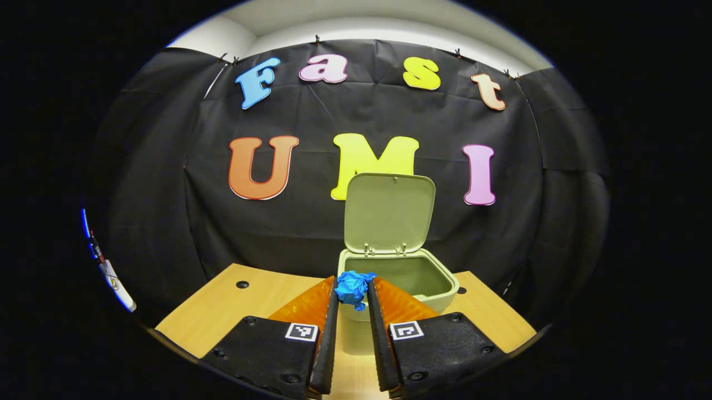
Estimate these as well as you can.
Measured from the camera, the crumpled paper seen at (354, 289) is 12 centimeters away.
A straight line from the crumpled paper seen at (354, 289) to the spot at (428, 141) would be 68 centimeters long.
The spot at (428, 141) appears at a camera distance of 62 centimeters.
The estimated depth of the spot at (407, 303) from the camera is 9 centimeters.
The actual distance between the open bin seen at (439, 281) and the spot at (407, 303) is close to 23 centimeters.
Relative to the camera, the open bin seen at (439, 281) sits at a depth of 27 centimeters.
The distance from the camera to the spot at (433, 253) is 66 centimeters.
